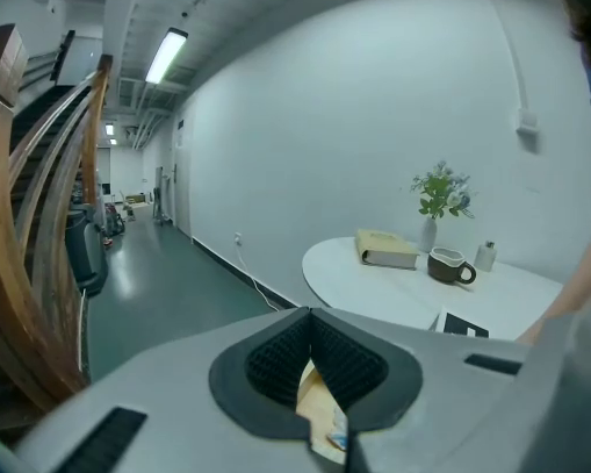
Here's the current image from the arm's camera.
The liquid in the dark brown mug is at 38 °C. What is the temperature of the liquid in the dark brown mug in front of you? The liquid in the dark brown mug is at 38 °C.
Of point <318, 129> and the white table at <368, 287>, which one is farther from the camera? Point <318, 129>
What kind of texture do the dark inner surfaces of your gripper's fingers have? They have a fine, grid-like mesh texture.
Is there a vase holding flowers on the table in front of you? Yes, a vase with flowers and green leaves is standing on the table.
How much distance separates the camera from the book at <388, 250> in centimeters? 43.2 centimeters
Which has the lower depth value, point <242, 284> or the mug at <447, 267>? The mug at <447, 267>
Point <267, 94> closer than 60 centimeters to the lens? No
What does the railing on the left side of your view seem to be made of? The railing seems to be made of wood.
